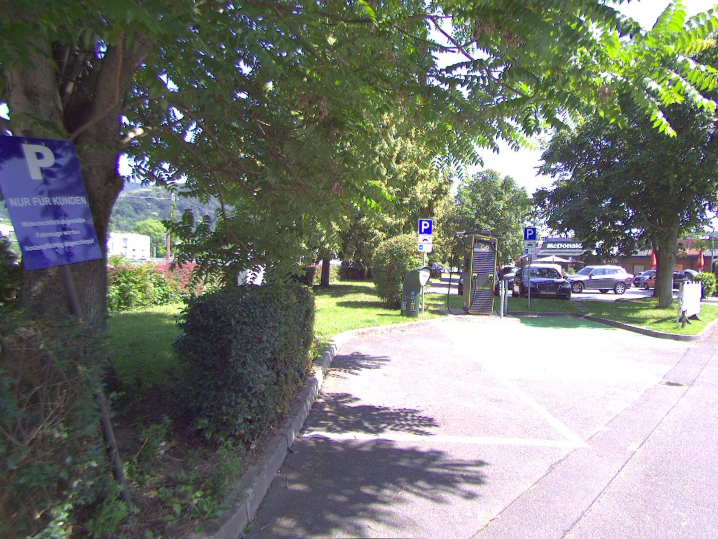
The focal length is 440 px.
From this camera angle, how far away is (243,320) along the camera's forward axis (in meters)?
3.08

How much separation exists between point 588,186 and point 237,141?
14.9 m

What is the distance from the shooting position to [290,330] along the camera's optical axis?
13.1ft

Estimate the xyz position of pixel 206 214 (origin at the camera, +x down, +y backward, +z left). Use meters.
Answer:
(-0.71, -5.98, 2.03)

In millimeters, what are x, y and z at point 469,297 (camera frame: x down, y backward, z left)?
(765, -12612, -3193)

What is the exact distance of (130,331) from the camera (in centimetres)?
766

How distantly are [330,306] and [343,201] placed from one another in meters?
7.19

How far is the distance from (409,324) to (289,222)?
5069mm

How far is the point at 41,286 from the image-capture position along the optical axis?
3081 millimetres

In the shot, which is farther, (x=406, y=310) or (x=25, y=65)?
(x=406, y=310)

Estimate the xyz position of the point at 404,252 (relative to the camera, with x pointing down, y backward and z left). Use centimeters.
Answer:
(-50, -1314, -138)

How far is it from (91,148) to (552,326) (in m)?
11.0

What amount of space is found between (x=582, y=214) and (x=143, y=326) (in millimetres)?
13722

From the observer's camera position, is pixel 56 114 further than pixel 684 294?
No

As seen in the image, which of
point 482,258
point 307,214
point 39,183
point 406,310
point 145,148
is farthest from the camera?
point 482,258

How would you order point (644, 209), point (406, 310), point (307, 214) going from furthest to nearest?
point (644, 209)
point (406, 310)
point (307, 214)

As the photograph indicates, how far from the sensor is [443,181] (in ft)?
54.0

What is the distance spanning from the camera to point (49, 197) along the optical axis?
87.3 inches

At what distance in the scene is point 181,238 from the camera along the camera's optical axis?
6.15 metres

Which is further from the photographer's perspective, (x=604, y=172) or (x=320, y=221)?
(x=604, y=172)

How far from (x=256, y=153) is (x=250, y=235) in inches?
68.1

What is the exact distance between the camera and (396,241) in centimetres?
1288

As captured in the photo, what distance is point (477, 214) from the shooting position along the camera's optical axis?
104 ft
